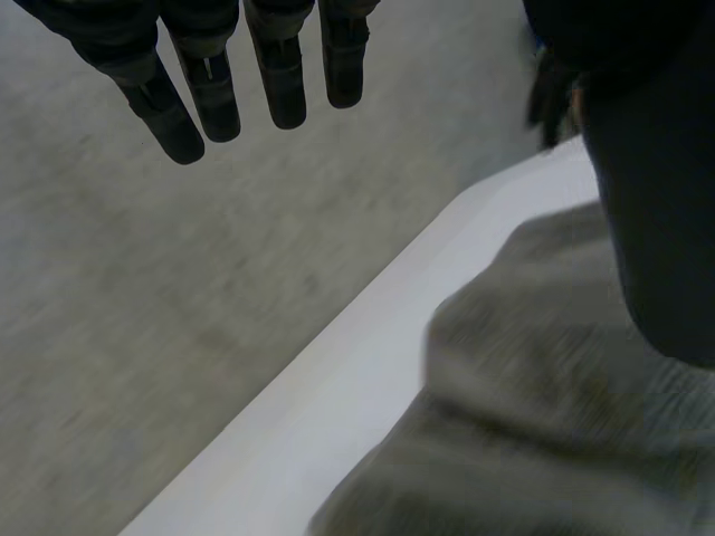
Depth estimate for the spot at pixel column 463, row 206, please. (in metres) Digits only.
0.836
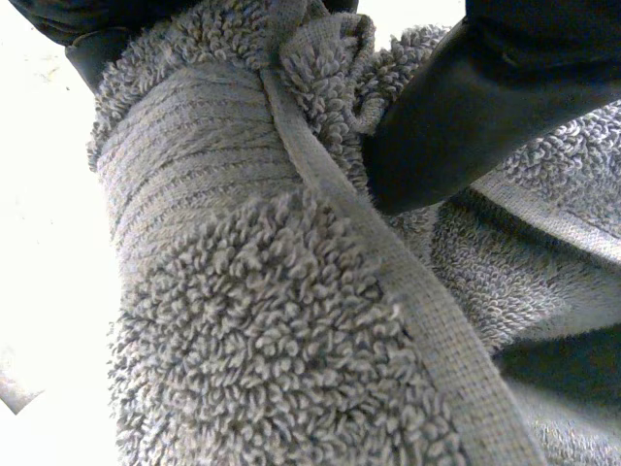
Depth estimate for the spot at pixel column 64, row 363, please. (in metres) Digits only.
0.598
